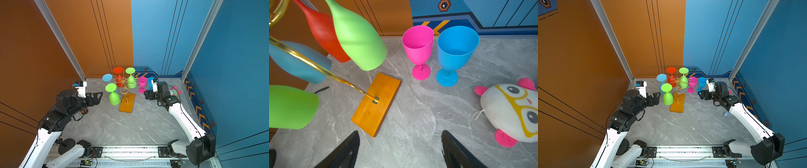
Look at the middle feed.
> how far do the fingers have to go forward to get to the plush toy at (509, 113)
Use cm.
It's 8.9 cm.
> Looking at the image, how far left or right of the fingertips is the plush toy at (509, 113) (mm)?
About 238 mm to the right, I think.
